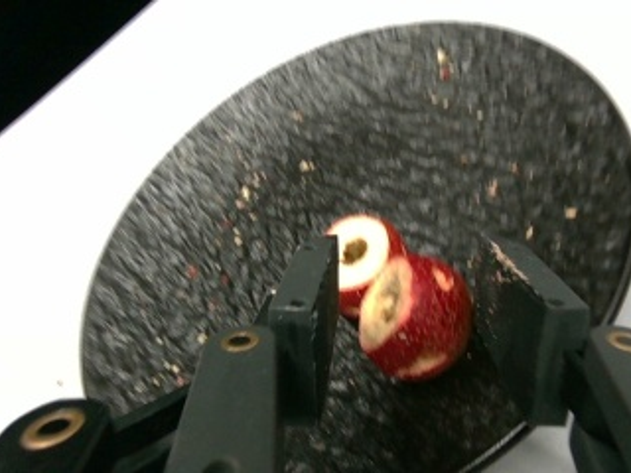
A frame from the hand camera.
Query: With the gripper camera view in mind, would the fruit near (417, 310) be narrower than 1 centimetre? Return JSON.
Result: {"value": false}
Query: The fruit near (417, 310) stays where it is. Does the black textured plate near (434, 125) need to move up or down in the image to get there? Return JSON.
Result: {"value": "down"}
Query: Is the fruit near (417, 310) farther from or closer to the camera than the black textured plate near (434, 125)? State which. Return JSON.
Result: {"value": "closer"}
